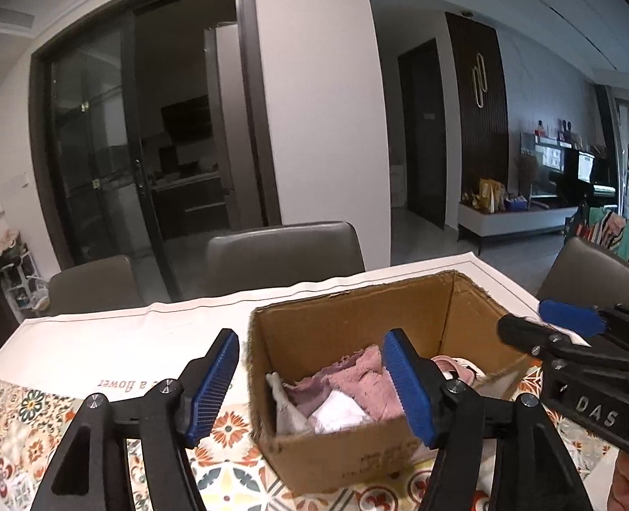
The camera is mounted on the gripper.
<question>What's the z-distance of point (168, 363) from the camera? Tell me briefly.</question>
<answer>The camera is 39 cm from point (168, 363).</answer>
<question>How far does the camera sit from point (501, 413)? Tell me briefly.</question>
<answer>It's about 6 cm away.</answer>
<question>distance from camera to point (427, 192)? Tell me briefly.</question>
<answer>Estimated at 295 cm.</answer>
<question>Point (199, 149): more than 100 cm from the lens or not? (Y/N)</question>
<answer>Y.</answer>
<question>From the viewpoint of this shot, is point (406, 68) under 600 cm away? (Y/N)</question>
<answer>Y.</answer>
